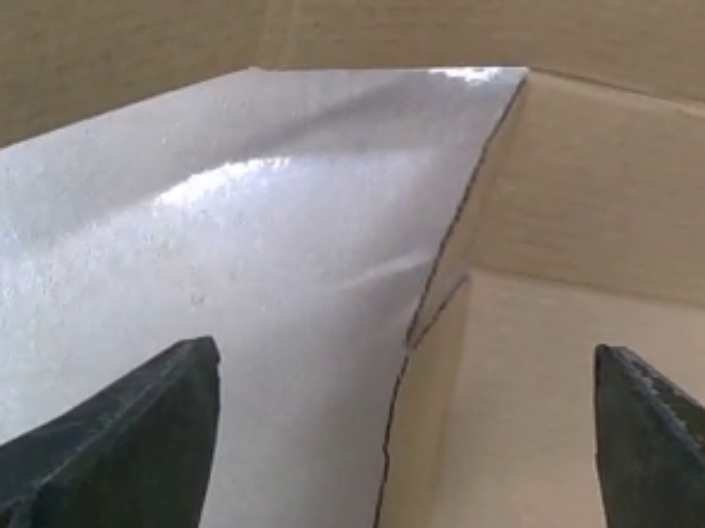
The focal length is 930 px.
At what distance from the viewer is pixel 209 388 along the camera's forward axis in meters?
0.148

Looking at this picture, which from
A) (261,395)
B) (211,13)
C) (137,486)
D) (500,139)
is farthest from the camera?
(261,395)

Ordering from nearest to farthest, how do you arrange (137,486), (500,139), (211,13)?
1. (137,486)
2. (211,13)
3. (500,139)

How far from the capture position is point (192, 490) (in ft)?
0.457

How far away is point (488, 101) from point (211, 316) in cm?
8.3

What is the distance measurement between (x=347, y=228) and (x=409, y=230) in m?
0.015

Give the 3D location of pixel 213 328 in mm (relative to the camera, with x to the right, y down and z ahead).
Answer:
(-30, 14, 213)

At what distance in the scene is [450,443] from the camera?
0.221m

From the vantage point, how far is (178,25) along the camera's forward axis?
137 millimetres

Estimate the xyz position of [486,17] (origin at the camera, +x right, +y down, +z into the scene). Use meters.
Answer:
(0.024, -0.044, 0.162)

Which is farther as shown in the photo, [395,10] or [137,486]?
[395,10]

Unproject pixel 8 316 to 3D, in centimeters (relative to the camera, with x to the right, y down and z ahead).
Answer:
(-7.2, 1.1, 20.6)

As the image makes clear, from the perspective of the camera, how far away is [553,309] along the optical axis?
0.223 meters

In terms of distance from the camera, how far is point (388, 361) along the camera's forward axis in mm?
219

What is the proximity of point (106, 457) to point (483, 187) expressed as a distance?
0.391ft

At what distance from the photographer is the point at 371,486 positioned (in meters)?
0.218

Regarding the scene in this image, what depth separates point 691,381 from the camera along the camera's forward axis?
0.228 m

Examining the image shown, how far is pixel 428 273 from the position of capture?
0.726 ft

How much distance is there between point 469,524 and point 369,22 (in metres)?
0.124

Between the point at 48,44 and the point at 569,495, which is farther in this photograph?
the point at 569,495

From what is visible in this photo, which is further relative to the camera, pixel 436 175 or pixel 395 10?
pixel 436 175

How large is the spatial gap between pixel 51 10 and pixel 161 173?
3.62 inches
